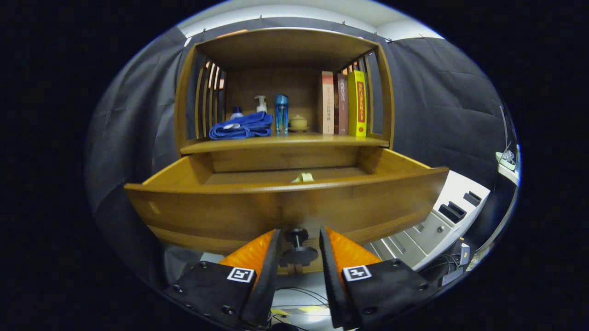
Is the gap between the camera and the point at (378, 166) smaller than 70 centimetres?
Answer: yep
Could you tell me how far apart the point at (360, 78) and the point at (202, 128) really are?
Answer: around 55.4 centimetres
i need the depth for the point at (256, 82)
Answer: around 53.9 centimetres
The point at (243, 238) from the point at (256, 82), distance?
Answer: around 67.9 centimetres
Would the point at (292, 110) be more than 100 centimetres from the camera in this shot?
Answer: nope
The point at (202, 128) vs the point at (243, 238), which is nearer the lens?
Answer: the point at (243, 238)
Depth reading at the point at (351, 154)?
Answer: around 48.3 centimetres
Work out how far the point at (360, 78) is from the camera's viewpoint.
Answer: around 37.9 centimetres
